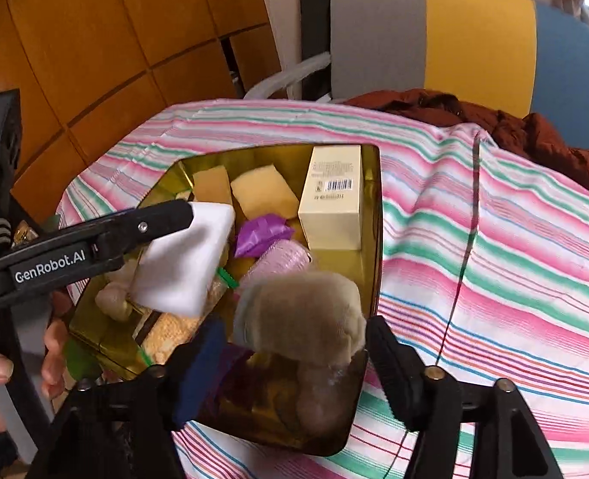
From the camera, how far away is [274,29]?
1.116 metres

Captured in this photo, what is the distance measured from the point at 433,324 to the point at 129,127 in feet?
3.423

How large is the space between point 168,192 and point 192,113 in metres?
0.414

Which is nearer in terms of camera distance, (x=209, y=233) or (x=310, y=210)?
(x=209, y=233)

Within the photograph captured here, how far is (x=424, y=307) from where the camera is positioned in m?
0.182

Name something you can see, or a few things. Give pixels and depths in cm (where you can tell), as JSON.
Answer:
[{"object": "purple wrapper", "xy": [259, 234], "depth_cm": 22.3}, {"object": "cream box", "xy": [332, 206], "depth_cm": 20.7}, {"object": "gold tin", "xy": [374, 215]}]

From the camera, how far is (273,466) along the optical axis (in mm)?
133

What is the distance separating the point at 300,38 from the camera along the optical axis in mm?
1100

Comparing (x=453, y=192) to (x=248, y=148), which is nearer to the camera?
(x=453, y=192)

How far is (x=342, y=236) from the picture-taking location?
8.77 inches

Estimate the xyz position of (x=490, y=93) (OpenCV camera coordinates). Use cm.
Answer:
(60.4, -46.0, 55.6)

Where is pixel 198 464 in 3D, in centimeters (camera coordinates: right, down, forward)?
(-7.6, 17.5, 14.0)

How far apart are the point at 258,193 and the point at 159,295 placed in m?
0.146

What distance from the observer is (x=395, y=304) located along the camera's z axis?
194 mm

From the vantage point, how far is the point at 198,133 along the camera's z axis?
0.507 meters

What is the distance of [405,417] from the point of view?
0.060m

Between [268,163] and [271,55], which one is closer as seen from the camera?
[268,163]

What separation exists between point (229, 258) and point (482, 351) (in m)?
0.228
